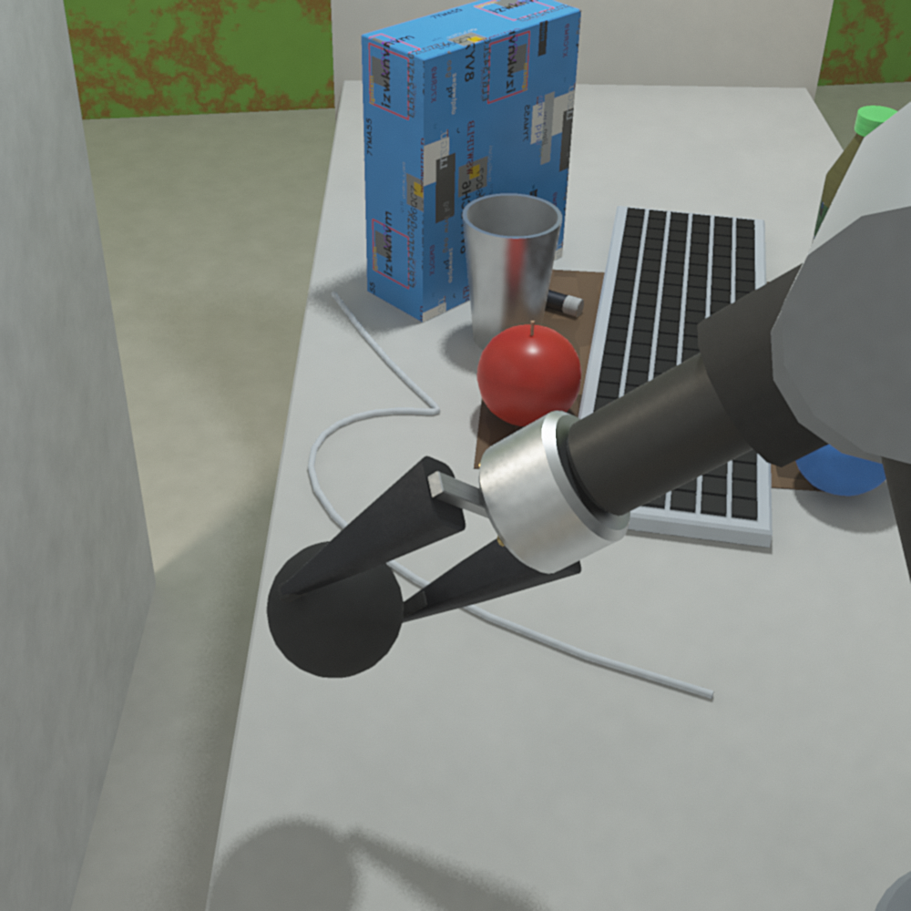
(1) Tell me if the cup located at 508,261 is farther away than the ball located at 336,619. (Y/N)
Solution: Y.
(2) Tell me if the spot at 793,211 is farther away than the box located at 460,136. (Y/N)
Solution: Y.
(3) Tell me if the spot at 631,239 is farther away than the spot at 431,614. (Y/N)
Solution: Y.
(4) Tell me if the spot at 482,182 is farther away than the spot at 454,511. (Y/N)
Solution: Y.
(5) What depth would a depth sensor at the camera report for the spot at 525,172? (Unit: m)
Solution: 1.018
